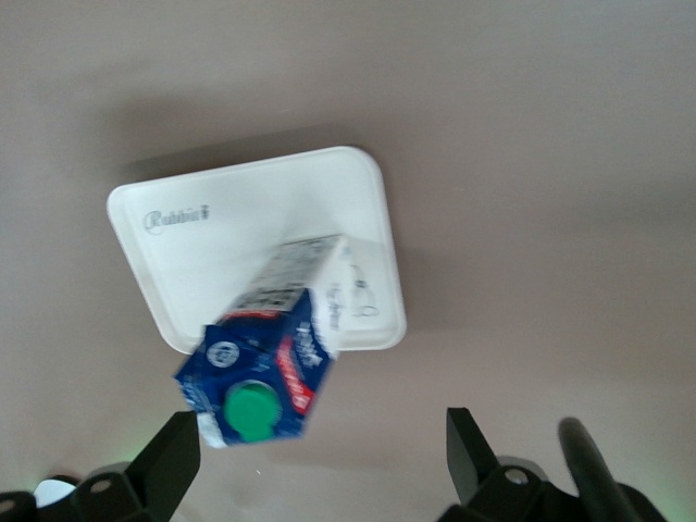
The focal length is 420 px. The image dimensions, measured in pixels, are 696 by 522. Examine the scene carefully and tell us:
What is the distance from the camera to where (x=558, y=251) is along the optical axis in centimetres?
38.3

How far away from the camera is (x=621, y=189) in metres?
0.349

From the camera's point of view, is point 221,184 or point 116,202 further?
point 116,202

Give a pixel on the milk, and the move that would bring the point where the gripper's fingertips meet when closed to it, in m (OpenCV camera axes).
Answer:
(265, 370), offset (-0.043, 0.008, 0.102)

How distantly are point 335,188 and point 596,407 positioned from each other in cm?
35.8

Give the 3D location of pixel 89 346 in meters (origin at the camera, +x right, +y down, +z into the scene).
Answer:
(-0.365, 0.117, 0.584)

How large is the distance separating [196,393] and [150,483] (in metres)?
0.162

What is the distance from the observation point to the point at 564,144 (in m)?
0.344

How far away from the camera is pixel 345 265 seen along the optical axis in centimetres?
40.8

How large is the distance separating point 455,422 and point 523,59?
0.300 m

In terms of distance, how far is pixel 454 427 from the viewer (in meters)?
0.136

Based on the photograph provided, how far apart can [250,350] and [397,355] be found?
237 mm

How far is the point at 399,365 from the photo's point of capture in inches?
18.83

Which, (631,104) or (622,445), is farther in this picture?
(622,445)

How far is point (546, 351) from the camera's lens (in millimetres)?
428

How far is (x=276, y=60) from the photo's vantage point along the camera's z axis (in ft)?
1.204

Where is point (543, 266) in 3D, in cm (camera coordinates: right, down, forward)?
(18.0, 0.4, 39.2)

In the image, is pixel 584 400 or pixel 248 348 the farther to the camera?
pixel 584 400
